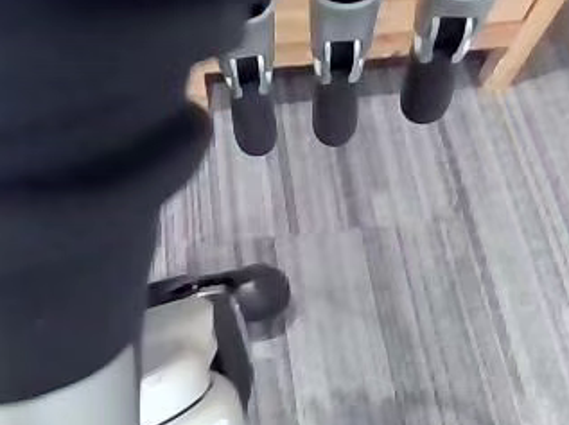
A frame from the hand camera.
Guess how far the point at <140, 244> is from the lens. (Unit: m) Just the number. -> 0.084
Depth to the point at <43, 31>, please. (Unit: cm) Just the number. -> 5.9
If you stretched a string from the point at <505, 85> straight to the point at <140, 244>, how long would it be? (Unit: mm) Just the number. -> 800
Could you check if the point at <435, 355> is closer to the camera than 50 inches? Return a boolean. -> True
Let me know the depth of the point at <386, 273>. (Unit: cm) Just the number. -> 66.4
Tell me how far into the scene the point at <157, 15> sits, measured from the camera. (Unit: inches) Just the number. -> 2.7
